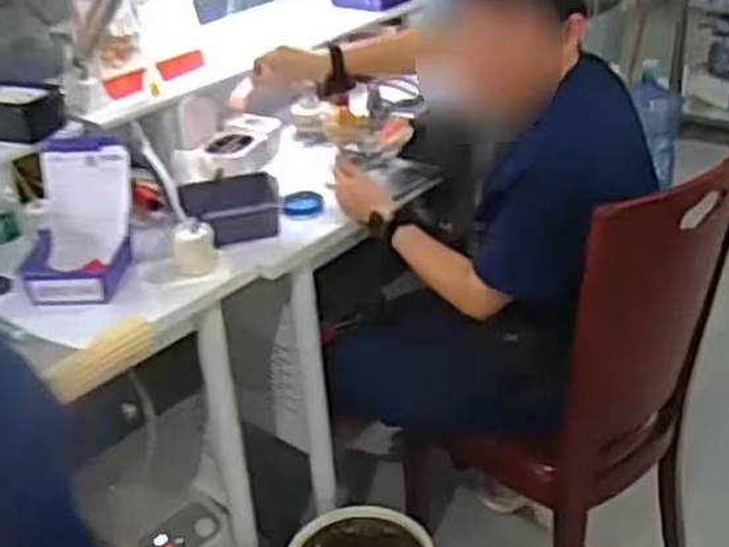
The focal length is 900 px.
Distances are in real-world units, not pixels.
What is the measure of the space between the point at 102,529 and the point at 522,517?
1.00 meters

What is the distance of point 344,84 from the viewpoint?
185.1 cm

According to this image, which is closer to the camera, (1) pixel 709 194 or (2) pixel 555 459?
(1) pixel 709 194

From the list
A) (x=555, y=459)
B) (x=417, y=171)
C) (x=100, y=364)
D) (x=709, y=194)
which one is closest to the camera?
(x=100, y=364)

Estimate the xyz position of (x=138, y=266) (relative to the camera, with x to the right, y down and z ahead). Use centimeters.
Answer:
(-41.2, -1.1, 162.0)

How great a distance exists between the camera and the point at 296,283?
1.64 m

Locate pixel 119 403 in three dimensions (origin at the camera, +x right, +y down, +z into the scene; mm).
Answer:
(-390, 206, 1401)

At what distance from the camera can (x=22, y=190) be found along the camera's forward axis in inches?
63.25

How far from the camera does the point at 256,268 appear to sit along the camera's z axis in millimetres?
1542

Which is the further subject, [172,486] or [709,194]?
[172,486]

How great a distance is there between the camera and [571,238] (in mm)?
1556

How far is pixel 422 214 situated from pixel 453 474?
87.2cm

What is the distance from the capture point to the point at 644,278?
1449mm

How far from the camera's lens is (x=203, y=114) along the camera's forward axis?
189.8 cm

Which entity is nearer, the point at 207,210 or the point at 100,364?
the point at 100,364

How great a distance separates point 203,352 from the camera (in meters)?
1.55

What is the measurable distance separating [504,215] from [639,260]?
0.22 meters

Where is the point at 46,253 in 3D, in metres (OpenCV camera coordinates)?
(-0.558, -0.034, 1.557)

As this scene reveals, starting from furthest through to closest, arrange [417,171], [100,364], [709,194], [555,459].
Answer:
[417,171], [555,459], [709,194], [100,364]

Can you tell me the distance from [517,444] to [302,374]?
0.43 metres

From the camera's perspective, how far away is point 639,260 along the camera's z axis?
1413mm

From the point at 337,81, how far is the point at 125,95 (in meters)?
0.43

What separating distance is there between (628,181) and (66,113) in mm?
1046
